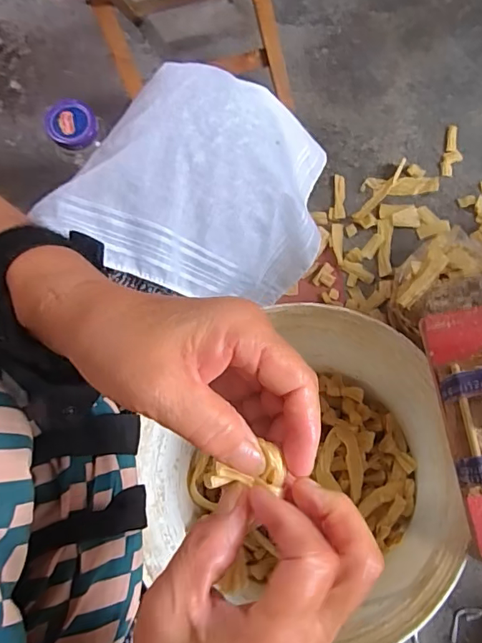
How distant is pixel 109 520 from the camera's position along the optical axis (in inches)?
12.48

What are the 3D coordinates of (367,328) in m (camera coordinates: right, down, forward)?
(0.119, 0.010, 0.414)

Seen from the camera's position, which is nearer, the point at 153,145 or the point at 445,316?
the point at 445,316

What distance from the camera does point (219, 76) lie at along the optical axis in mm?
433

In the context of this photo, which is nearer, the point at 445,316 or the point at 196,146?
the point at 445,316

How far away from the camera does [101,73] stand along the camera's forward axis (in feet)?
3.426

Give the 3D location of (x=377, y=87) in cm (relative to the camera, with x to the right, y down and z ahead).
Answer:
(27.4, -43.6, 93.5)

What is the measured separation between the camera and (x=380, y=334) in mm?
411

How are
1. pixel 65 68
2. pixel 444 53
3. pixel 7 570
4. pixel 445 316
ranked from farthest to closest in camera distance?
pixel 65 68 → pixel 444 53 → pixel 445 316 → pixel 7 570

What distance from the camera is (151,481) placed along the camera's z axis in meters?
0.441

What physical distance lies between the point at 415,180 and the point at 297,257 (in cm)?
47.3

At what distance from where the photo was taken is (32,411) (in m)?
0.335

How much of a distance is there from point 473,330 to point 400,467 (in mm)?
300

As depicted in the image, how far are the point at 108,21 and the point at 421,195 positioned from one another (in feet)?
1.901

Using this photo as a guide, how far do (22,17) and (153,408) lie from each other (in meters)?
1.192

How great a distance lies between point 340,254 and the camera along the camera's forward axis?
2.723ft

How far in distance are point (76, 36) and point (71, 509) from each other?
1.048 meters

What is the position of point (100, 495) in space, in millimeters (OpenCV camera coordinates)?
(-92, 123, 326)

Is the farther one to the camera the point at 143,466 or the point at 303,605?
the point at 143,466

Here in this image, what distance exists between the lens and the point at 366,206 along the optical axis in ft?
2.810

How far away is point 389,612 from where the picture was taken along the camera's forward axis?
366 millimetres

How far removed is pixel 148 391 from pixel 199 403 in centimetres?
2.0

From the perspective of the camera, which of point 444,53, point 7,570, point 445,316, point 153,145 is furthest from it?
point 444,53
